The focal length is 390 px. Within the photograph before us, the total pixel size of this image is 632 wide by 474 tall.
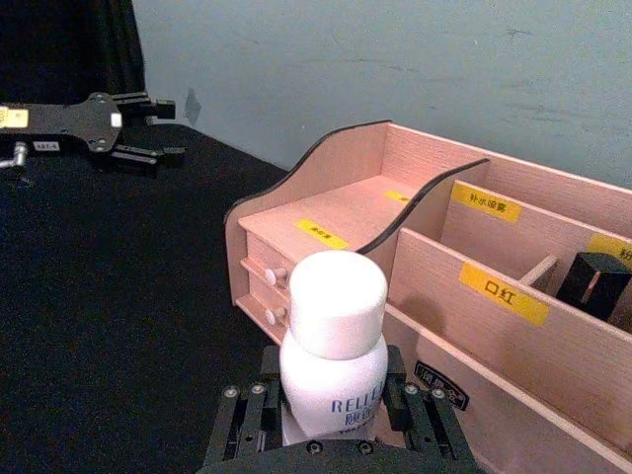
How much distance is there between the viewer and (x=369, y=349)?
0.427ft

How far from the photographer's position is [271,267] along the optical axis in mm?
297

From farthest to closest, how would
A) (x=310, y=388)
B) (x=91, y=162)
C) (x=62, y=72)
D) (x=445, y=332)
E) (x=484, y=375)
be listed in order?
(x=62, y=72) > (x=91, y=162) > (x=445, y=332) > (x=484, y=375) > (x=310, y=388)

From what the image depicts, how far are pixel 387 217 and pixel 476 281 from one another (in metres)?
0.11

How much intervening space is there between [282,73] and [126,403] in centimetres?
48.5

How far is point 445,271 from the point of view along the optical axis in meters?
0.24

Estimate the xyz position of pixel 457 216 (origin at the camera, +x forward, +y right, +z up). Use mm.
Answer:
(291, 108, 15)

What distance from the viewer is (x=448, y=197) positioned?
0.948ft

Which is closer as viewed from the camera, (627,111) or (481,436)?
(481,436)

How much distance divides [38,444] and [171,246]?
8.83 inches

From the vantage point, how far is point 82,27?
80.8 cm

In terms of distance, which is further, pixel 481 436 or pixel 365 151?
pixel 365 151

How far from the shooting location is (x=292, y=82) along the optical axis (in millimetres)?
568

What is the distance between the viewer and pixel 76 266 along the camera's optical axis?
0.38 meters

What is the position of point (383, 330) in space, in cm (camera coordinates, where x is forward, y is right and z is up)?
(21.6, 3.9, -5.2)

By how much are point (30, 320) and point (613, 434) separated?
1.324 ft

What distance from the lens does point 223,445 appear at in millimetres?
113

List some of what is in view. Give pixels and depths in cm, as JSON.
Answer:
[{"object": "bottle", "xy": [335, 341], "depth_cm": 12.3}]
